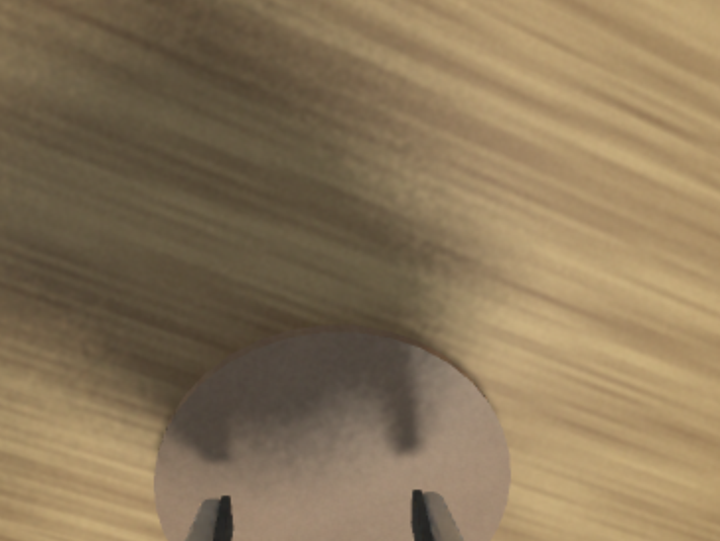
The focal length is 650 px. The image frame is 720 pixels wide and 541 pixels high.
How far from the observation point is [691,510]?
0.180 metres

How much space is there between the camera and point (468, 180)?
14.2cm

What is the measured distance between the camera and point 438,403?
156 mm

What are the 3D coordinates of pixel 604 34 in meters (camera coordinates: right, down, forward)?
(0.048, -0.047, 0.135)

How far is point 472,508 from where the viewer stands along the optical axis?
0.549ft

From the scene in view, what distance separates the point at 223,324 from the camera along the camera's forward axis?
0.148 m

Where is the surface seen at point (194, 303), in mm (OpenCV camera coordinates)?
(-38, 8, 145)

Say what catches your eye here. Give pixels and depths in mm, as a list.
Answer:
- coaster (332,468): 159 mm

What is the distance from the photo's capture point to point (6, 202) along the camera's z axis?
0.133 metres

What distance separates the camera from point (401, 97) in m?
0.135

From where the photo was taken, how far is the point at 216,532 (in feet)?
0.423
